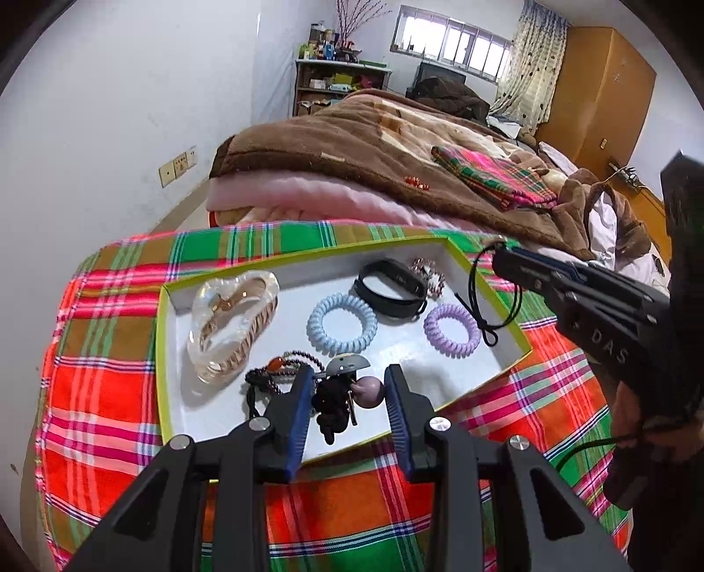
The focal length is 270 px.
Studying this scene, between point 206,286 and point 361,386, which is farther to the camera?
point 206,286

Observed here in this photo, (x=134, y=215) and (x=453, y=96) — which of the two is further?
(x=453, y=96)

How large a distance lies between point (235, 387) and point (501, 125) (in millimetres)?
2612

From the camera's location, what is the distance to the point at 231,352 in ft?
0.502

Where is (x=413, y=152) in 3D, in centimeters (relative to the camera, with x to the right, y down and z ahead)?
(17.2, -39.7, 62.0)

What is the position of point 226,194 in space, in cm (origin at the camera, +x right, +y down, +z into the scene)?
(-21.5, -19.2, 41.8)

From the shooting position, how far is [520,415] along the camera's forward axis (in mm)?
185

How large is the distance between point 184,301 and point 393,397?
18.8 centimetres

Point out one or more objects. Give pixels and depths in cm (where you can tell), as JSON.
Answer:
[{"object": "plaid cloth", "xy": [110, 396]}, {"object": "black band", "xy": [392, 288]}, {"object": "mauve bead", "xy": [369, 392], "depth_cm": 11.2}, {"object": "brown blanket", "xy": [374, 145], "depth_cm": 51.7}, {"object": "blue coil tie", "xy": [342, 324]}, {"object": "purple coil tie", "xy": [452, 329]}]

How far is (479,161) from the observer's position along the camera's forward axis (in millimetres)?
678

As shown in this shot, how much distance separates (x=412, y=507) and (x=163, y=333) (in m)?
0.209

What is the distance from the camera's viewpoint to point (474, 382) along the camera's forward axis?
20.1 cm

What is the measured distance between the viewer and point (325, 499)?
0.448 ft

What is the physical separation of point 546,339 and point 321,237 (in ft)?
0.914

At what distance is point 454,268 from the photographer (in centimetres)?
26.8

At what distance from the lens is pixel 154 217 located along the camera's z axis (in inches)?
33.42

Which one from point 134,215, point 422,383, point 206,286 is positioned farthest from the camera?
point 134,215

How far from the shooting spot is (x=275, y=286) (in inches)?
7.61
